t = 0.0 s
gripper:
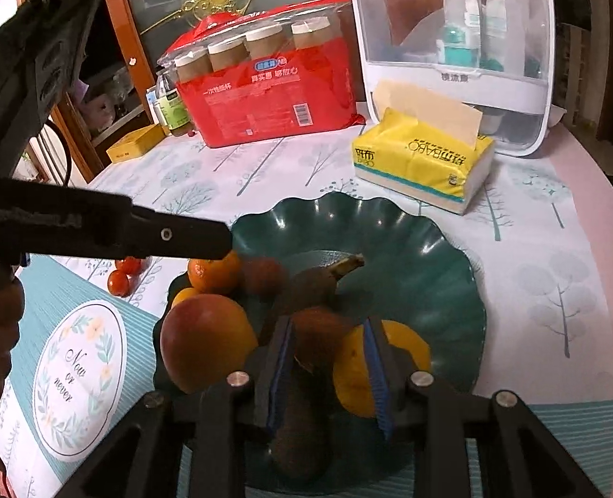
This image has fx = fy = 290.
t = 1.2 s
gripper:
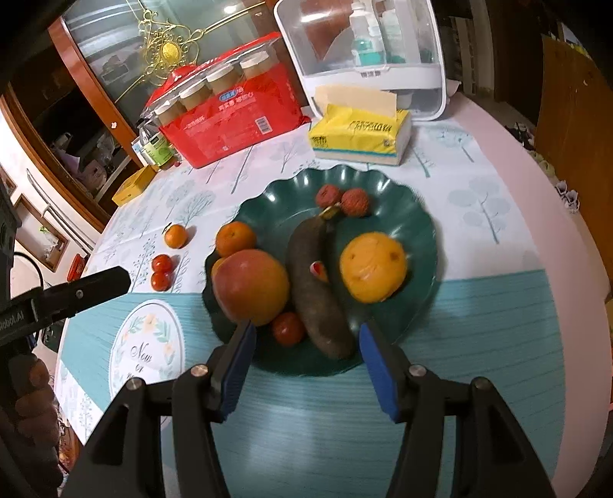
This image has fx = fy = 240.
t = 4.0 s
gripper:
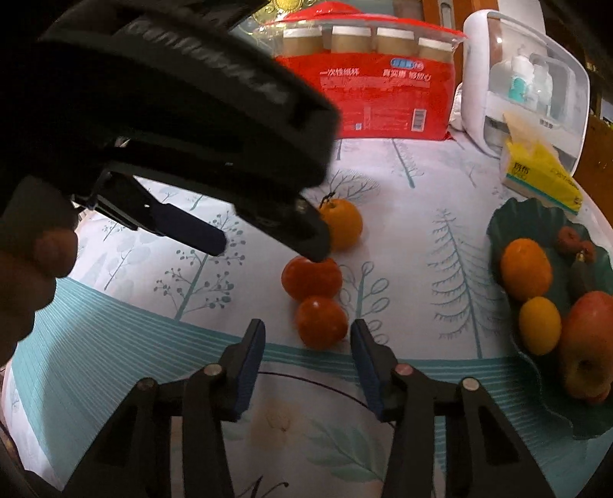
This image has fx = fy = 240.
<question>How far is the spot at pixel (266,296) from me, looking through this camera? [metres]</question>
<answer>0.157 meters</answer>
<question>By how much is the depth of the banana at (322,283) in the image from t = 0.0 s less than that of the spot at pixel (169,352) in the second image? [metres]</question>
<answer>0.047 meters</answer>
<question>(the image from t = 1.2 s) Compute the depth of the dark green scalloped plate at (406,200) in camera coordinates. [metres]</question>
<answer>0.214 meters</answer>
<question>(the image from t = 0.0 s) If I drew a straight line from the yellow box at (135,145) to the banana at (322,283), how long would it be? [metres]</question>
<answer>0.676 meters</answer>
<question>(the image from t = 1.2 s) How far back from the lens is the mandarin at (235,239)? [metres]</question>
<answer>0.239 meters</answer>
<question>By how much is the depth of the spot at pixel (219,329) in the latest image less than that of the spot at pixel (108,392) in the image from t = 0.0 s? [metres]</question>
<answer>0.051 meters</answer>
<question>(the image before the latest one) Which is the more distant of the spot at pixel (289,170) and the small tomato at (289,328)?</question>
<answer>the spot at pixel (289,170)</answer>
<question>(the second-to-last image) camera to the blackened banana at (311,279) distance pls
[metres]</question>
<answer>0.186 meters</answer>
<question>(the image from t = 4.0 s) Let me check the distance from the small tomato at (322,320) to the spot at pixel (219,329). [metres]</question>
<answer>0.073 meters</answer>
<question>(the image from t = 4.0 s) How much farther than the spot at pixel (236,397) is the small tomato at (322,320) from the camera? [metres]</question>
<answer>0.048 meters</answer>
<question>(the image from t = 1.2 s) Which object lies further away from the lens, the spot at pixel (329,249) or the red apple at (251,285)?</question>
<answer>the spot at pixel (329,249)</answer>
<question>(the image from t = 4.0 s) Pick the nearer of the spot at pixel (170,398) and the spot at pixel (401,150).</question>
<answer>the spot at pixel (170,398)</answer>
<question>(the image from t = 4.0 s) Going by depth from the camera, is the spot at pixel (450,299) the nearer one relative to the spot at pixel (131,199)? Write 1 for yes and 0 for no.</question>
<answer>0</answer>
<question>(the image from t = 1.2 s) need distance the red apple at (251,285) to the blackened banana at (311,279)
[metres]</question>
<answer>0.048 meters</answer>
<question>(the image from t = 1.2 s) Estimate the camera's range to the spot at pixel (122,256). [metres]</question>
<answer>0.413 meters</answer>
